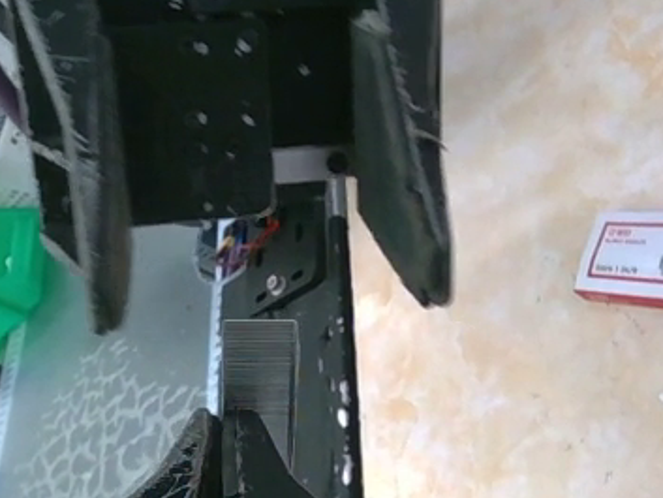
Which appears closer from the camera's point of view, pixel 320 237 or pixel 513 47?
pixel 513 47

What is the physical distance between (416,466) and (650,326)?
0.433 feet

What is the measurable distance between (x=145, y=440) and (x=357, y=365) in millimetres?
212

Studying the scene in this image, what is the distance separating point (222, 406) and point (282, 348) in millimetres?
14

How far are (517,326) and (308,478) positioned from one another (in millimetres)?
150

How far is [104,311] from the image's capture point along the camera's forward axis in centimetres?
13.4

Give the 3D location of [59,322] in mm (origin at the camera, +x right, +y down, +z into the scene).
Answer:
(-281, 75, 811)

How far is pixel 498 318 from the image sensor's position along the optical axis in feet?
1.354

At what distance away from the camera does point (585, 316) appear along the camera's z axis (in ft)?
1.241

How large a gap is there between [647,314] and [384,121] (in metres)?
0.235

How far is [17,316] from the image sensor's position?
87.2 cm

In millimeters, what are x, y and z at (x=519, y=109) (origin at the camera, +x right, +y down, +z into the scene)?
(102, -76, 467)

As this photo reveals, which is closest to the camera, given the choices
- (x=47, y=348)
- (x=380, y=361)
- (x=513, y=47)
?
(x=380, y=361)

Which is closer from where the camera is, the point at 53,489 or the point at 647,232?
the point at 647,232

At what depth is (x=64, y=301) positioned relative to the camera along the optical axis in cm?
82.1

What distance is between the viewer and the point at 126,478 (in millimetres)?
590

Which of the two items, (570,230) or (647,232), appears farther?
(570,230)

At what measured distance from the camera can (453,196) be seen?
0.476 m

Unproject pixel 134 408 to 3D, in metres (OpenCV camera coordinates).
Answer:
(-0.157, 0.127, 0.627)

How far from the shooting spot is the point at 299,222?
0.560 m

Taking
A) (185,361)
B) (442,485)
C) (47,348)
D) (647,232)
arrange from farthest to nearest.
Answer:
(47,348), (185,361), (442,485), (647,232)

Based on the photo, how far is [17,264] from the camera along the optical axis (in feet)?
2.817

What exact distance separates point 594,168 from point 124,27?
276 millimetres
